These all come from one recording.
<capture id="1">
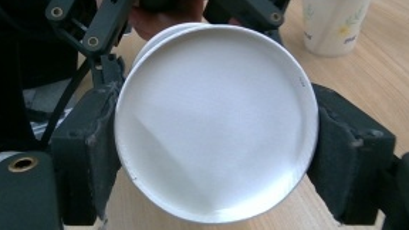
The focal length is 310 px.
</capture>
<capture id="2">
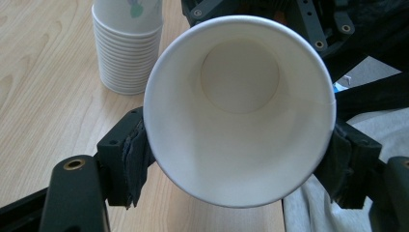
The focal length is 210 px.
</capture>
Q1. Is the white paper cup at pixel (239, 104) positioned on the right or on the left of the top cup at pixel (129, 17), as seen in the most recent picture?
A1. right

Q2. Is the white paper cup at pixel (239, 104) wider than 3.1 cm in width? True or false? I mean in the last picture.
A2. true

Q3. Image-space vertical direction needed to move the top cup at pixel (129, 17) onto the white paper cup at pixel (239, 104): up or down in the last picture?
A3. down

